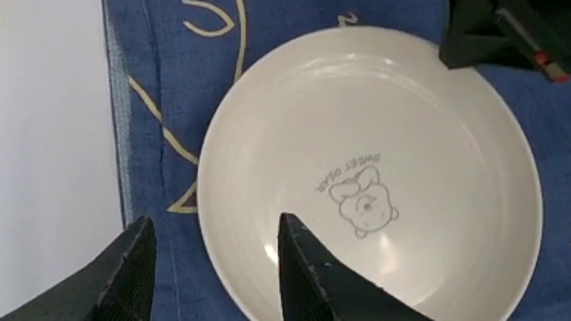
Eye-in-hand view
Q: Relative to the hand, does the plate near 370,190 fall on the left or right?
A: right
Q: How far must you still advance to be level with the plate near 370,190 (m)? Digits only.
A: 0.132
